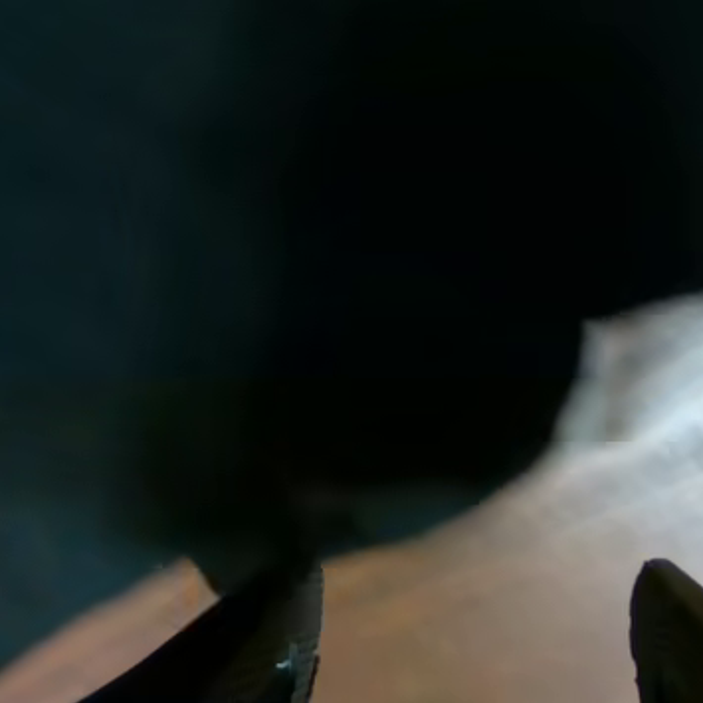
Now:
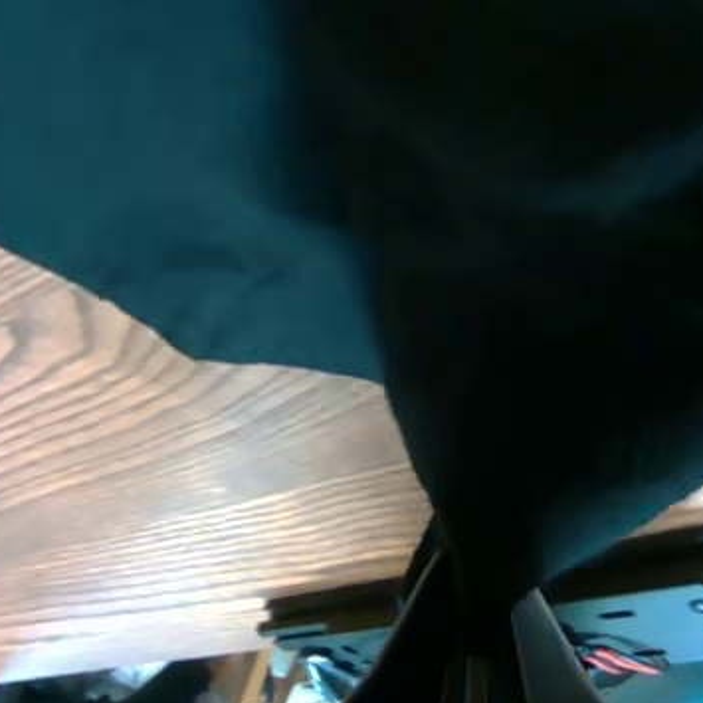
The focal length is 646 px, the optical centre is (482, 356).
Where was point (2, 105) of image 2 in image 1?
out of view
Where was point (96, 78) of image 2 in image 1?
out of view
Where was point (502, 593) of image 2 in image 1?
on the gripper
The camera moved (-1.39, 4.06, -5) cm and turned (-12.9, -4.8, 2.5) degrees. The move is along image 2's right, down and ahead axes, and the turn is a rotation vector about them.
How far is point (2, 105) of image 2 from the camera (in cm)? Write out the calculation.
In image 1: out of view, so can't triangulate
Depth by eye ≈ 17.7 cm
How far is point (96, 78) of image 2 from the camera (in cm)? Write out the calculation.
In image 1: out of view, so can't triangulate
Depth by eye ≈ 16.9 cm
